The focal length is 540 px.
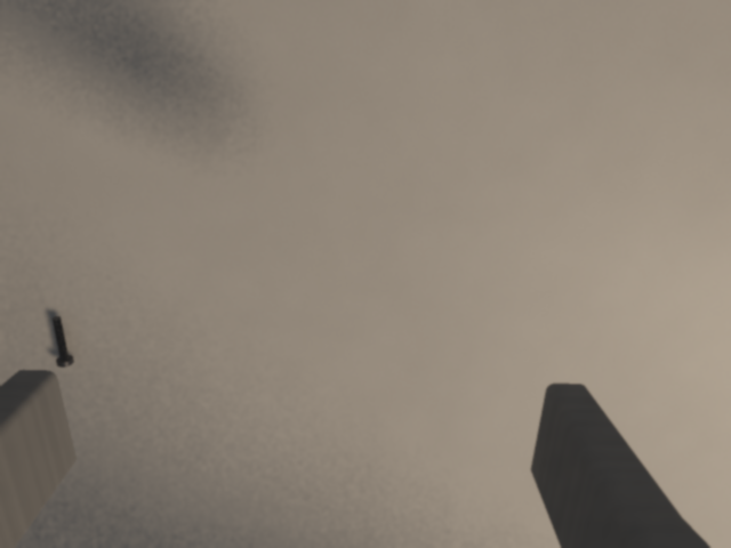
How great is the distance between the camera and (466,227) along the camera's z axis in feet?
0.585

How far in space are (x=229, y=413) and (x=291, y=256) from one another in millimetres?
70

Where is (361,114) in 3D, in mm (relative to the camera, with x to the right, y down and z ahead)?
(-1, -49, 165)

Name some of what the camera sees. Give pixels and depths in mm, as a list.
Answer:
- bolt (62, 344): 191 mm

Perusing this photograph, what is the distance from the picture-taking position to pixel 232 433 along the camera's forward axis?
0.690 ft

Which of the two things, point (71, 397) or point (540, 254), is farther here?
point (71, 397)

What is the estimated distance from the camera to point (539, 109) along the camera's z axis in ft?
0.538

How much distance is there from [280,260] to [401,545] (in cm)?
13.9

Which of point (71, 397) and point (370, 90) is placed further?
point (71, 397)

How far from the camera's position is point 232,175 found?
0.564 ft

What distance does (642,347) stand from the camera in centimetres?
19.5

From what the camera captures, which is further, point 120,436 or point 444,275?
point 120,436

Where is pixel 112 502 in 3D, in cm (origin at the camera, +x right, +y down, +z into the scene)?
(-10.5, 9.5, 22.4)

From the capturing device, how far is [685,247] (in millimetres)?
181

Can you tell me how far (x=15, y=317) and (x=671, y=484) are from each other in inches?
10.26

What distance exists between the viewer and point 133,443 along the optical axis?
0.212 m

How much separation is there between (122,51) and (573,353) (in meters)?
0.179

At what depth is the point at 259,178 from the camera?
17.2cm
